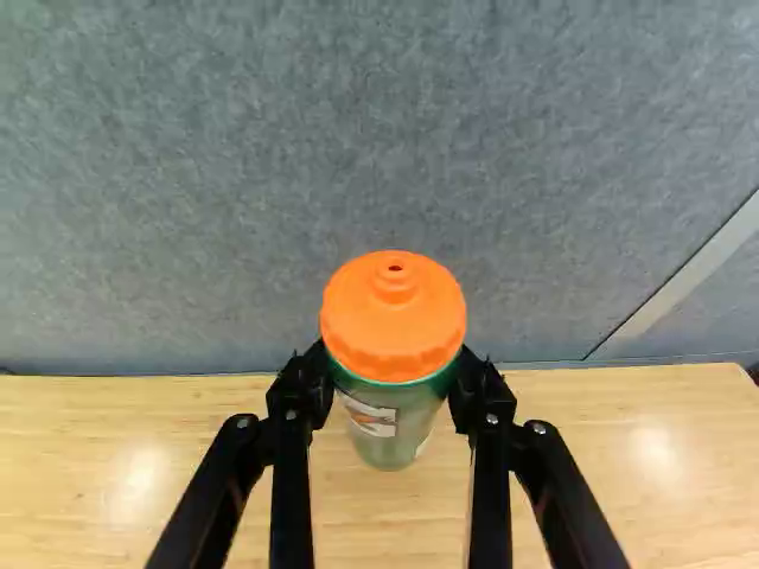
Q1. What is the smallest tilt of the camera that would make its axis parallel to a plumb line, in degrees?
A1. 43 deg

